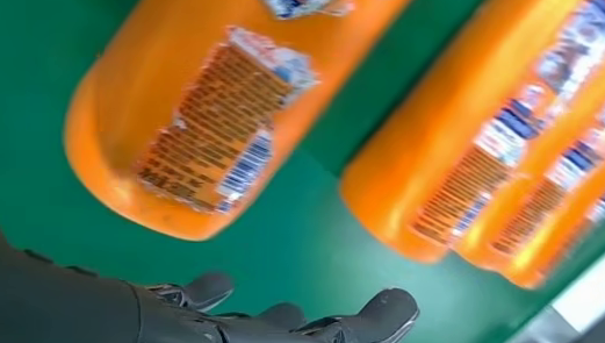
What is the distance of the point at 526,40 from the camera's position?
26.8cm

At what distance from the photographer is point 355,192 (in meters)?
0.309

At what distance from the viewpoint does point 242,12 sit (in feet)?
0.568

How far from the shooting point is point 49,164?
0.250 m

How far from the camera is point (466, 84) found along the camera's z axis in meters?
0.277

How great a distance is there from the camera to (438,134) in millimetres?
282

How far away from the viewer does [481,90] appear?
0.273 metres

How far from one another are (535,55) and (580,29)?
26 millimetres

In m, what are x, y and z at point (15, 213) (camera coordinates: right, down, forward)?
(-0.151, 0.022, 0.258)

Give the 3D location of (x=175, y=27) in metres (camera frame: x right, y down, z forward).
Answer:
(-0.043, -0.049, 0.173)

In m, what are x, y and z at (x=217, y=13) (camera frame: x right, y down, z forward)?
(-0.029, -0.054, 0.171)

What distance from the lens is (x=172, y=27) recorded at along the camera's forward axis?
0.173m

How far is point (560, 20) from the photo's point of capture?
0.264 m
